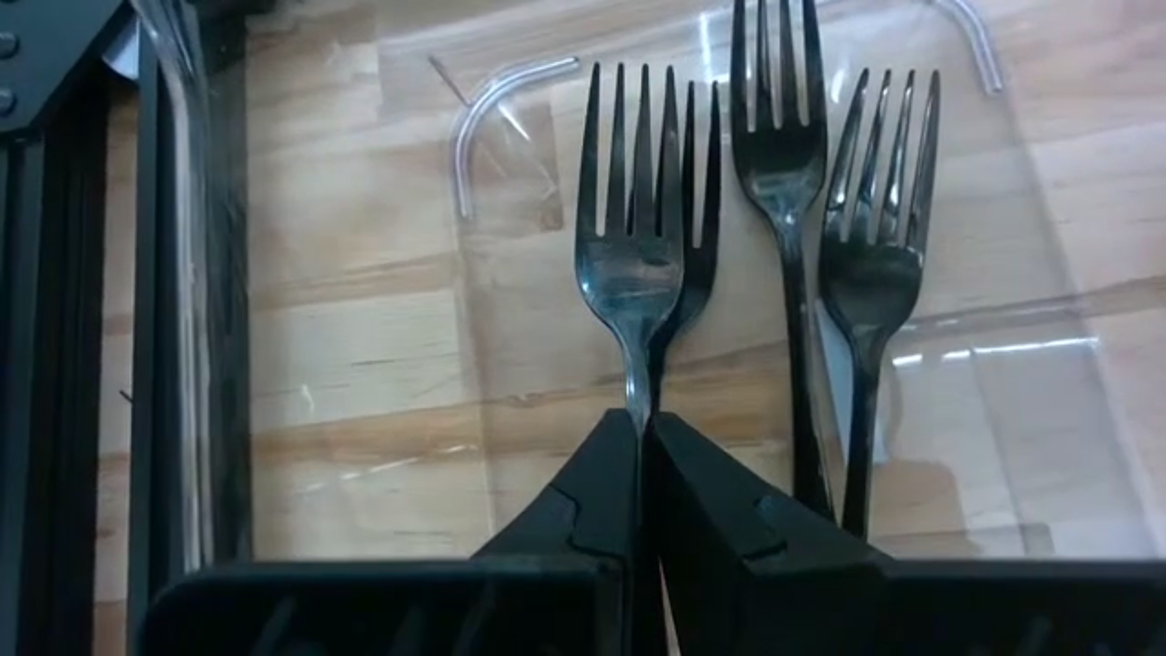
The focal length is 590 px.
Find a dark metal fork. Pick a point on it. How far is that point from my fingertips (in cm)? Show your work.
Where the fingertips would meet: at (642, 436), depth ~ 11.0 cm
Dark metal fork: at (871, 270), depth ~ 14.0 cm
Ahead = object depth - fingertip depth = 14.0 - 11.0 = 3.0 cm
Right of the fingertips ~ 5.8 cm
Down from the fingertips ~ -3.4 cm
Distance = sqrt(ahead**2 + right**2 + down**2) = sqrt(3.0**2 + 5.8**2 + (-3.4)**2) = 7.4 cm
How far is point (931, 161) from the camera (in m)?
0.145
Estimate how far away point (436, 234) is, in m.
0.170
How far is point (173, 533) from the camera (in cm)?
15.2
